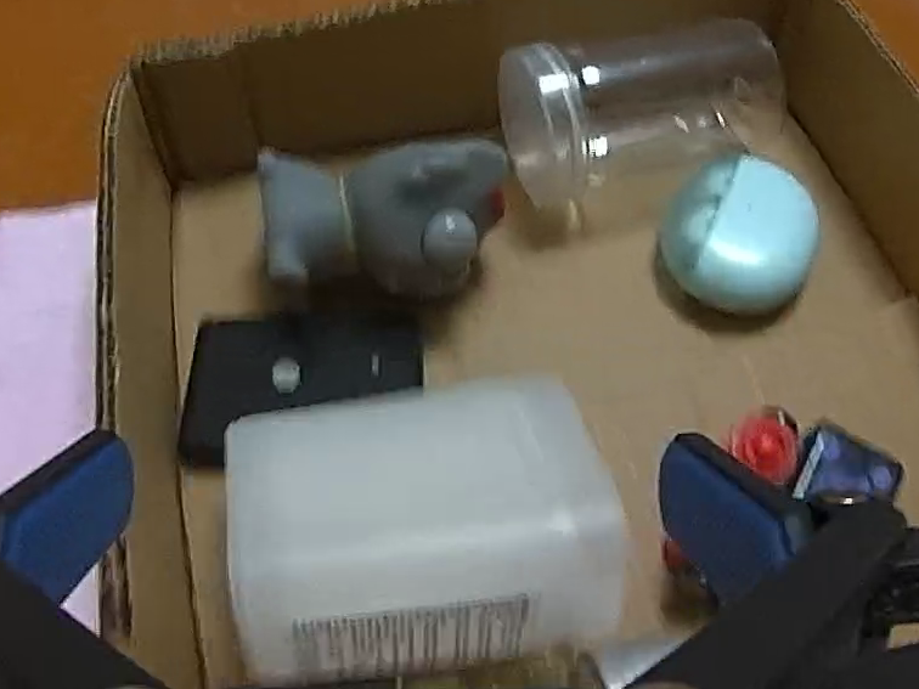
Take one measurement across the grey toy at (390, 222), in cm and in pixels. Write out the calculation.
Physical size ≈ 6.8 cm
Edge pixels: (263, 230), (501, 216)
Size in pixels = sqrt((501 - 263)^2 + (230 - 216)^2) = 238 px
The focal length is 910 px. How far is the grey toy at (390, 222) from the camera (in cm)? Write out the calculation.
Distance = focal length * physical size / size in pixels = 910 * 6.8 / 238 = 26.0 cm
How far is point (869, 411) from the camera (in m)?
0.245
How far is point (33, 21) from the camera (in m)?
0.411
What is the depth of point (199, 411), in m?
0.243
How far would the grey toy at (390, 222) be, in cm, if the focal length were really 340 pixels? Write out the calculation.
Distance = focal length * physical size / size in pixels = 340 * 6.8 / 238 = 9.7 cm
